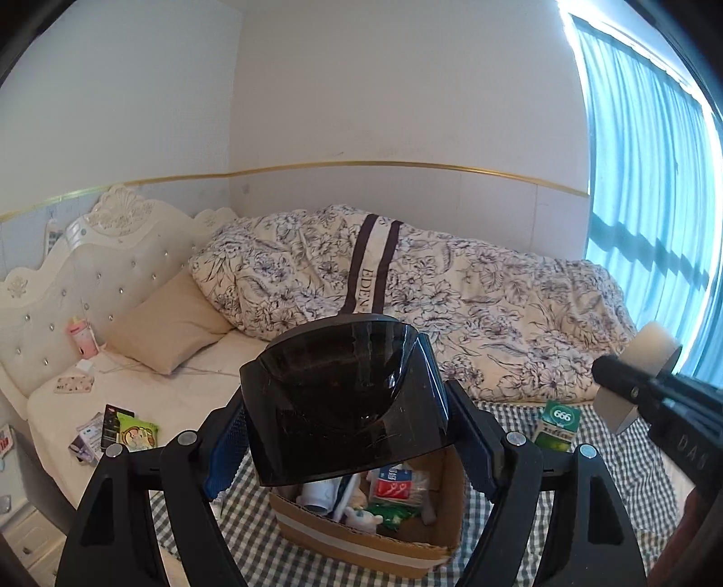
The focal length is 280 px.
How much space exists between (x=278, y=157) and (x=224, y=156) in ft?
1.262

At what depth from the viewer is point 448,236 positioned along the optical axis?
3.100 feet

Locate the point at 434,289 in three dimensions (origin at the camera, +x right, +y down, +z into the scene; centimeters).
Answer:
(26.3, -6.3, 84.7)

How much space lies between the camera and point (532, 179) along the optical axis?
3.331 feet

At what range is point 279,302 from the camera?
75.7cm

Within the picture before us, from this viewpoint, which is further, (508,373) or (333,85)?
(333,85)

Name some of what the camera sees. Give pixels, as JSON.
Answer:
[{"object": "blue curtains", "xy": [651, 190]}]

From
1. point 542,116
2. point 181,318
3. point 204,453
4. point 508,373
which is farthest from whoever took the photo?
point 542,116

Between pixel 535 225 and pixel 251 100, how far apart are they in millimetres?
1750

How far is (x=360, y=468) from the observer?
0.073m

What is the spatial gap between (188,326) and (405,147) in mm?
1204

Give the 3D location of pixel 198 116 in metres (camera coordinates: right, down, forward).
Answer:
(-0.861, -1.097, 1.115)

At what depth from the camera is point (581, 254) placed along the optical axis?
41.17 inches

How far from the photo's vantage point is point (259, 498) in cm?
36.5

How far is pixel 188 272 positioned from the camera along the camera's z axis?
91.7cm

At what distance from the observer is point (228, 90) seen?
1.242m

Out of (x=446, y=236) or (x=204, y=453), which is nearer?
(x=204, y=453)

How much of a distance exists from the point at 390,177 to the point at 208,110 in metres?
1.158
